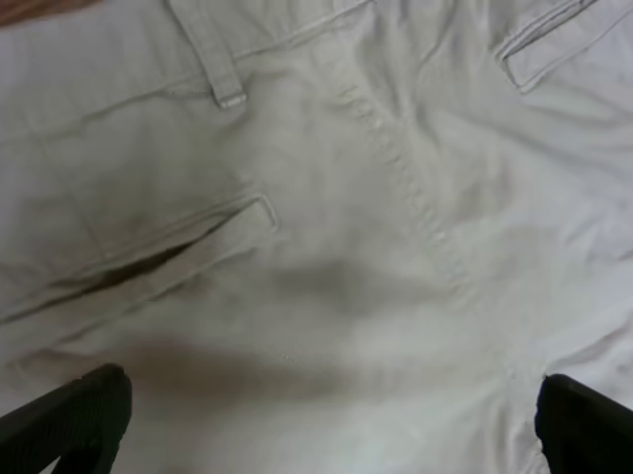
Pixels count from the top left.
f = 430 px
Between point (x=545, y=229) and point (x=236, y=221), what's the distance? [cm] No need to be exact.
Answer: 17 cm
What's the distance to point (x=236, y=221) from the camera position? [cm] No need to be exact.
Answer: 21 cm
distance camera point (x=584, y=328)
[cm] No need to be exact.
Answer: 27 cm
